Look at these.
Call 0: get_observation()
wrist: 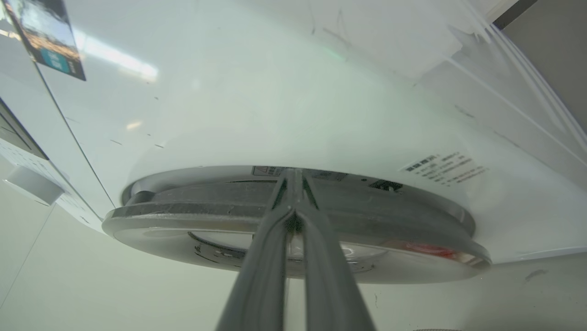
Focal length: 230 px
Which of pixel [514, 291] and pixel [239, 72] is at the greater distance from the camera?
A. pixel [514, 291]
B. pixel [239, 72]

A. pixel [514, 291]

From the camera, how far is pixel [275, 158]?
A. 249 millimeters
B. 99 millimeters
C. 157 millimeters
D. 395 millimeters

C. 157 millimeters

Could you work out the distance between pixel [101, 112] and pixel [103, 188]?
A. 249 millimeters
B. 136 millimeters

B. 136 millimeters

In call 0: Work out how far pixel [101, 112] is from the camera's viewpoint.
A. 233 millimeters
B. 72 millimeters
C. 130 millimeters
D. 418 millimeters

C. 130 millimeters

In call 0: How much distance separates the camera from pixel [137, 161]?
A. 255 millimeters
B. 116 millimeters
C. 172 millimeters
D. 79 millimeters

C. 172 millimeters

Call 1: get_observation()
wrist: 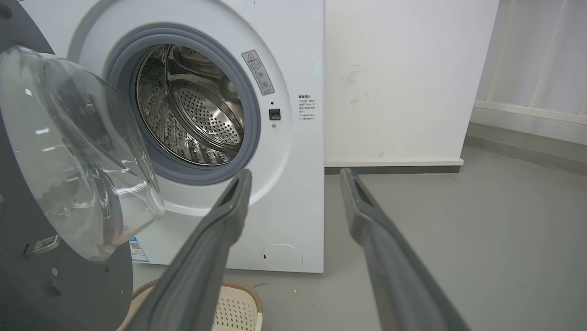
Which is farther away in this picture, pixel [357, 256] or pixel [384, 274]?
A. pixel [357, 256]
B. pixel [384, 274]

A. pixel [357, 256]

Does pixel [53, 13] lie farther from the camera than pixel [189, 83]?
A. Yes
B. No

B. No

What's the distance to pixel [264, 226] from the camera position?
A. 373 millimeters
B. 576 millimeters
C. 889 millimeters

B. 576 millimeters

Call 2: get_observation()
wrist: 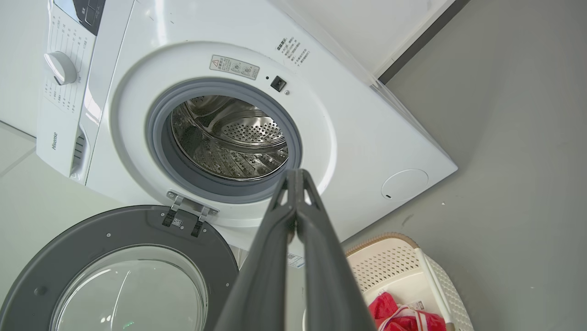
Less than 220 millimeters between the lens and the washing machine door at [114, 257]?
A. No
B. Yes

A. No

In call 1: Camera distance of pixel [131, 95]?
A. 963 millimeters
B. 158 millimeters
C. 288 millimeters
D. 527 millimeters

D. 527 millimeters

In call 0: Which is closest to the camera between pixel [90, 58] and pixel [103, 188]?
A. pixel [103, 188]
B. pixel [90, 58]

B. pixel [90, 58]

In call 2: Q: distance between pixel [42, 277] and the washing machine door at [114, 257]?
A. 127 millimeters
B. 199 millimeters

A. 127 millimeters

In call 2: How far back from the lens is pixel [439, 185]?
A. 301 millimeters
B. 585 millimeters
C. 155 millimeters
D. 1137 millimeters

B. 585 millimeters

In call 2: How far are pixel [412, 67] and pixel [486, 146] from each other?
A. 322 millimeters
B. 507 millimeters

B. 507 millimeters

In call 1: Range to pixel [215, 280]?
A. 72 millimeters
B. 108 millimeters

A. 72 millimeters

